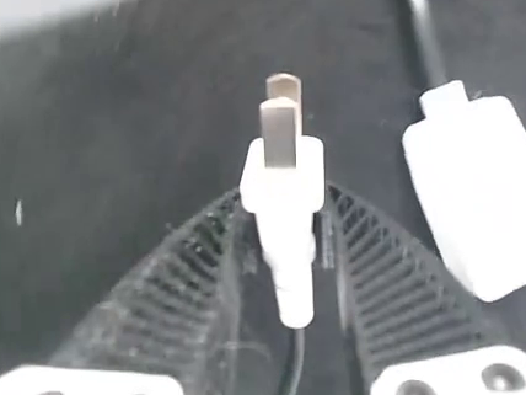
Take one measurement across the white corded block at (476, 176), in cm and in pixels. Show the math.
True size ~ 5.7 cm
Opposite edges: (440, 86), (521, 287)
Size in the image = sqrt((521 - 440)**2 + (287 - 86)**2) = 217 px
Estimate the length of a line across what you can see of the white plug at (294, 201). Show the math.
True size ~ 1.6 cm
Opposite edges: (242, 201), (323, 201)
Size in the image = 323 - 242 = 81 px
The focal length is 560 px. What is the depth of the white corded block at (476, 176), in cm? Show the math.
Distance = focal length * true size / size in the image = 560 * 5.7 / 217 = 14.7 cm
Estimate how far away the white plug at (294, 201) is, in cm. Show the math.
Distance = focal length * true size / size in the image = 560 * 1.6 / 81 = 11.1 cm
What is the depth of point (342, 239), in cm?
10.8
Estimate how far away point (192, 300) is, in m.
0.090
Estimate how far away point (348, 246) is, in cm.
10.6
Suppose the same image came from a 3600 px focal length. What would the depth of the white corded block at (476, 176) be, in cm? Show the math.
Distance = focal length * true size / size in the image = 3600 * 5.7 / 217 = 94.6 cm
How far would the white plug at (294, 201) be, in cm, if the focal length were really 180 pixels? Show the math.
Distance = focal length * true size / size in the image = 180 * 1.6 / 81 = 3.6 cm
